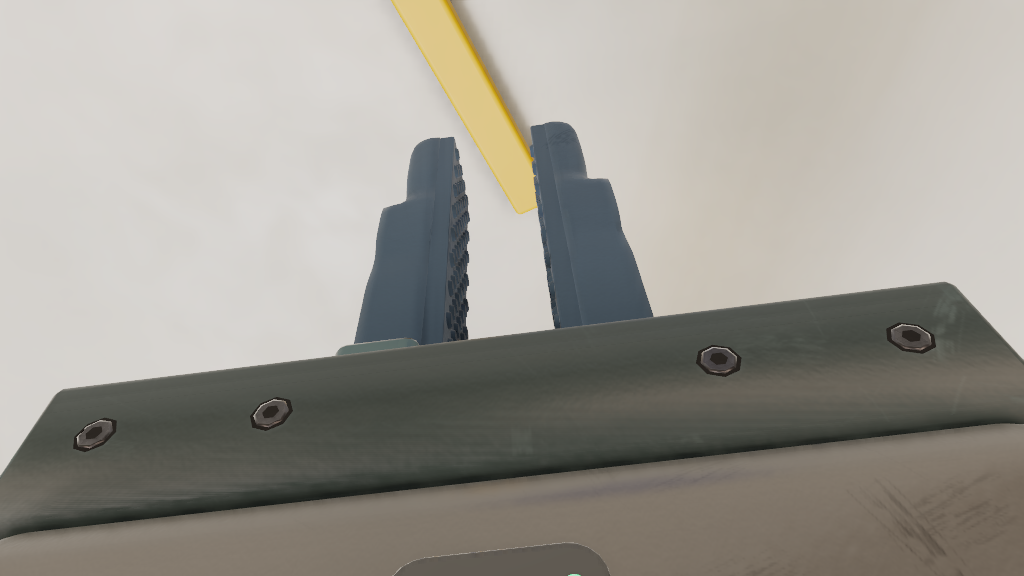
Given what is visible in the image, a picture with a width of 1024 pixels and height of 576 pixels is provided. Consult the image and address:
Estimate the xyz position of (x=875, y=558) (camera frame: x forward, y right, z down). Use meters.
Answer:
(0.052, 0.029, 0.022)

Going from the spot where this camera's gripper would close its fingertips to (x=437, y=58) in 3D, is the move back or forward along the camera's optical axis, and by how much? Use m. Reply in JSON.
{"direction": "forward", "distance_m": 0.044}

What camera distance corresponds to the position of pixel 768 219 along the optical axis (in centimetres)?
25.4

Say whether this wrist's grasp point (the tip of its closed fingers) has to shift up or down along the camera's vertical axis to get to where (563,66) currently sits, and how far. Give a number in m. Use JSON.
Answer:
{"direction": "up", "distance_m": 0.043}

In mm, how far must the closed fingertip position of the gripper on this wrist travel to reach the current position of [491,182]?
81

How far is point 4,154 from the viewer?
0.754ft

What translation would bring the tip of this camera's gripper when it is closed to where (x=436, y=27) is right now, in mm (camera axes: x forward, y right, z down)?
(38, -19, -49)

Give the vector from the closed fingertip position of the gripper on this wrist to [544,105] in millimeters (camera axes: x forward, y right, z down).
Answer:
(62, 15, -33)

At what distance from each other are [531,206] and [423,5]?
0.078 metres

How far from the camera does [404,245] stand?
0.393ft

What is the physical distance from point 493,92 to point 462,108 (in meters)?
0.012

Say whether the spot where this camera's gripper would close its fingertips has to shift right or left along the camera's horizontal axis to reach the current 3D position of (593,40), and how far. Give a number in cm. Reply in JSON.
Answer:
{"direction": "right", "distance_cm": 3.0}

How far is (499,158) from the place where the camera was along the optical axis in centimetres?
22.6

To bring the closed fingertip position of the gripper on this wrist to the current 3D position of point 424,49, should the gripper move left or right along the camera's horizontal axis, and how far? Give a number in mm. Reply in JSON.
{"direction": "left", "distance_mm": 24}

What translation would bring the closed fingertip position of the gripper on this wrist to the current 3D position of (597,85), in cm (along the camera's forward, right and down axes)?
(5.8, 3.2, -3.8)

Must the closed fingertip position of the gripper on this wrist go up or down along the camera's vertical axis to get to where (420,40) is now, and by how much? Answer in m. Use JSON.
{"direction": "up", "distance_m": 0.046}

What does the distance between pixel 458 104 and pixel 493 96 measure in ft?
0.039

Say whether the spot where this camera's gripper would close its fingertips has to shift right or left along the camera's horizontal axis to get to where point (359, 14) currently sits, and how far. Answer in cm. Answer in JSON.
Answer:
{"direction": "left", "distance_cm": 4.4}

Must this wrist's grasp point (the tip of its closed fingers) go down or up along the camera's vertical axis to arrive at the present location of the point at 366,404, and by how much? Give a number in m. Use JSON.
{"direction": "down", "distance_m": 0.043}

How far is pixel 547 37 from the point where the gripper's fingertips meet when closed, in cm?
7.1
